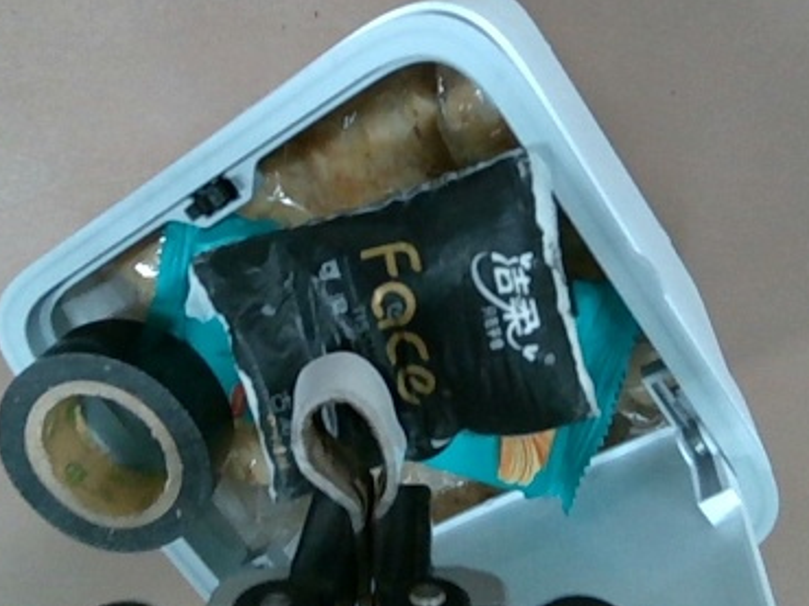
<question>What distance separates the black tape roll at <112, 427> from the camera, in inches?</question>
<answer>It's 8.3 inches away.</answer>
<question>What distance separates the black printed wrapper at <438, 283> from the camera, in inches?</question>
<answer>It's 6.2 inches away.</answer>
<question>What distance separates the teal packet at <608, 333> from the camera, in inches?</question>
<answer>It's 7.5 inches away.</answer>
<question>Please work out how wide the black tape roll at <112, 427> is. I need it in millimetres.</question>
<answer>Maybe 51 millimetres.</answer>
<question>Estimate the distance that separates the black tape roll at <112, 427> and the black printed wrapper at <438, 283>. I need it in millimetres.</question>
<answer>About 104 millimetres apart.</answer>
